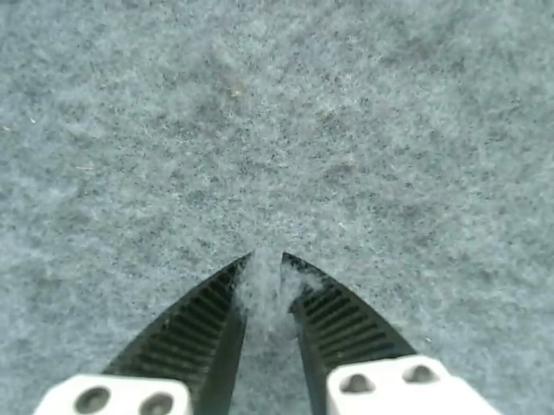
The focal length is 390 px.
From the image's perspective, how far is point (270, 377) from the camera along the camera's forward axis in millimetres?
131

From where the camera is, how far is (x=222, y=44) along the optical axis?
0.14 meters

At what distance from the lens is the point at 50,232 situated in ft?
0.45

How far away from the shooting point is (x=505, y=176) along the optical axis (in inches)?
5.27

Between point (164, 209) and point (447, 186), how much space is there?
3.85 inches

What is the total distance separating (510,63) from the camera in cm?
13.6

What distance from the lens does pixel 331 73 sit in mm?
138

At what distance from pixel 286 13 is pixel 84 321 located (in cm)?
12.9

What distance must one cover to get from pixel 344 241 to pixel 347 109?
0.05 metres

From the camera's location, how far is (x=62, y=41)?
0.14 meters

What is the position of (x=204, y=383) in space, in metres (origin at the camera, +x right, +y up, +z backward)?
(-0.015, -0.036, -0.081)

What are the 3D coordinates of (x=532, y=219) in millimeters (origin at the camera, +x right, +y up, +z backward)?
(87, -4, -133)

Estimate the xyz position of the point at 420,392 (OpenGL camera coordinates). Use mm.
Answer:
(26, -34, -72)

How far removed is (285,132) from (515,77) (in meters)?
0.08

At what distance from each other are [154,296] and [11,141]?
0.08m

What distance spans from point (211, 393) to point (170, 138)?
87mm

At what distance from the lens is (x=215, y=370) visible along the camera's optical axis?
88mm

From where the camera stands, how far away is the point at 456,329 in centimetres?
13.1
